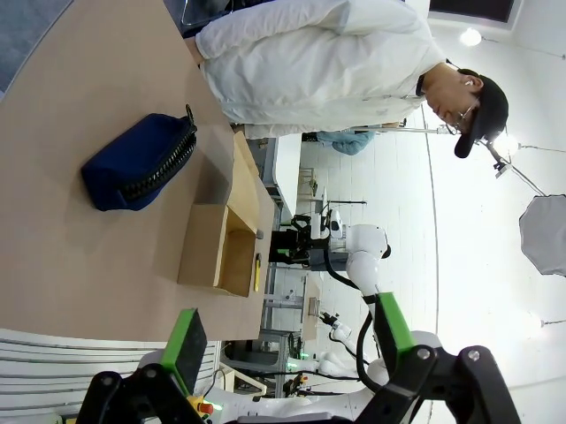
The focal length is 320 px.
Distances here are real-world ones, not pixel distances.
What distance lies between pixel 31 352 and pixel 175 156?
41.3 cm

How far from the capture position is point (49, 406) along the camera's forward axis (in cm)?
38.5

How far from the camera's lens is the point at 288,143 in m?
1.662

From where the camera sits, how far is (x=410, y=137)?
16.411 feet

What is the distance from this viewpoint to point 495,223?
410.5 centimetres

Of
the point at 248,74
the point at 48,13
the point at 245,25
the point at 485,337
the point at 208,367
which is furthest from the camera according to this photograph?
the point at 485,337

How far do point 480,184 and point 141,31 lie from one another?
16.853 ft

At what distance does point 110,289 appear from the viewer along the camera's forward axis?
0.437 metres

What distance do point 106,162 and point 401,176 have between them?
4.905 m

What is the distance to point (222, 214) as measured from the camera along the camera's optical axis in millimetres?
679

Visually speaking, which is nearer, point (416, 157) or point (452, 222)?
point (452, 222)

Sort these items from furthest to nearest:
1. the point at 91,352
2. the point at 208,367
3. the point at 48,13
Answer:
the point at 208,367 > the point at 91,352 > the point at 48,13

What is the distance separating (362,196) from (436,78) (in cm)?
413.0

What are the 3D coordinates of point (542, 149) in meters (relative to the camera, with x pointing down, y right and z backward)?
(-1.053, 4.004, -3.780)

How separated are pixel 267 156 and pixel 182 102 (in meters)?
0.845

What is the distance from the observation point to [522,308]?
354.6 cm

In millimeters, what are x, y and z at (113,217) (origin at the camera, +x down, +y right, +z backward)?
(1, -266, -445)

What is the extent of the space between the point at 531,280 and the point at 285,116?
467.6 centimetres

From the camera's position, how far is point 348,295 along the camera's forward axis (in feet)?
13.987

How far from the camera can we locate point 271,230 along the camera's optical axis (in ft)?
4.522

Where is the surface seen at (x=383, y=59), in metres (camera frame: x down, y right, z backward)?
(-0.382, 0.236, -0.689)

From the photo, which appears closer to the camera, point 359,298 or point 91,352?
point 91,352

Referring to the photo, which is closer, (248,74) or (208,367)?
(248,74)
